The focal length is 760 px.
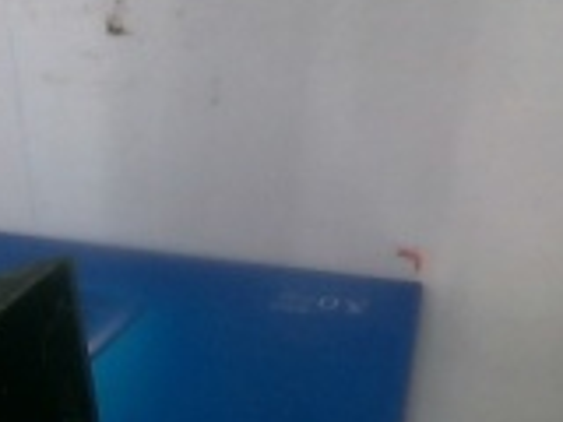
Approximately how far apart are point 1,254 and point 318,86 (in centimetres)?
13.5

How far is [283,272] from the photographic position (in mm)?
295

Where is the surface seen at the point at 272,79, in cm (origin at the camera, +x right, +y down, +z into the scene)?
(-0.2, -4.7, 27.8)

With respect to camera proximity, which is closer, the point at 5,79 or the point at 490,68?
the point at 490,68

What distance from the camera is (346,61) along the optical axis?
26.9 cm

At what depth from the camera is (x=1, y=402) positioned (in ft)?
0.268

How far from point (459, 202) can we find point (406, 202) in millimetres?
20

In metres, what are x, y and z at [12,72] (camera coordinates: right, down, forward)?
(-0.098, -0.051, 0.300)

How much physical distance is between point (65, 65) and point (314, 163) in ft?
0.321

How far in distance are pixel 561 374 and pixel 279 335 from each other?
0.121m

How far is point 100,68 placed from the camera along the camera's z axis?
0.291 m

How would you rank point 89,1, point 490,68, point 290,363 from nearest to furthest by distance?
point 290,363 → point 490,68 → point 89,1

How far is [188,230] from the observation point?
0.305 meters

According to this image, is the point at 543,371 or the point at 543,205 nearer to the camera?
the point at 543,205

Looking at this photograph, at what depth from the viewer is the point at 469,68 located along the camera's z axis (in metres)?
0.260

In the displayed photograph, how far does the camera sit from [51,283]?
9.1 centimetres

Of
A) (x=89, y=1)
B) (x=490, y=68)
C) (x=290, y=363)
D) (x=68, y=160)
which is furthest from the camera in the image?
(x=68, y=160)

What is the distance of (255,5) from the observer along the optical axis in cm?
27.1

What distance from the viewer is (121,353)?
0.237 meters

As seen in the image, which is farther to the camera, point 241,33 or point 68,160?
point 68,160

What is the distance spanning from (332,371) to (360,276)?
7.1 centimetres

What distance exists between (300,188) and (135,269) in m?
0.070

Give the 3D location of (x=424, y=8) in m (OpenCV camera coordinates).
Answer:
(0.049, -0.068, 0.258)
